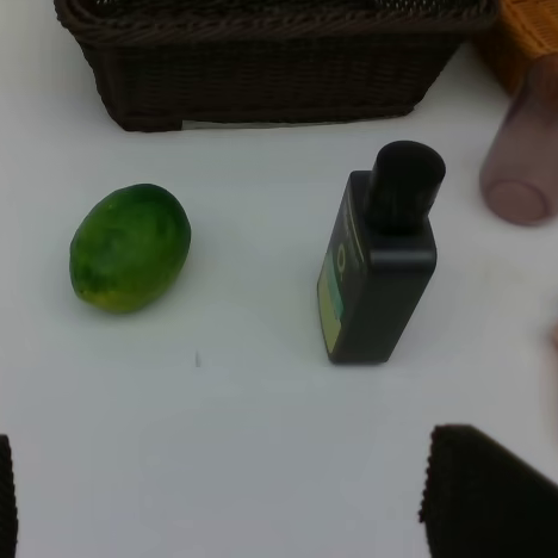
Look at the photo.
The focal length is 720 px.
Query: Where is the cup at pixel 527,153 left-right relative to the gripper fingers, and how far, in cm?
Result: The lateral offset of the cup at pixel 527,153 from the gripper fingertips is 20.5 cm to the right.
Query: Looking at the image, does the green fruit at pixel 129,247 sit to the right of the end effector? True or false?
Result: False
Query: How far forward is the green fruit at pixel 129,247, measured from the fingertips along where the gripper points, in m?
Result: The forward distance from the fingertips along the tool axis to the green fruit at pixel 129,247 is 0.264 m.
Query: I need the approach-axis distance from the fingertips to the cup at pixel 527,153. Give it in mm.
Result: In the pointing direction, the distance still to close between the jaws and the cup at pixel 527,153 is 349 mm.
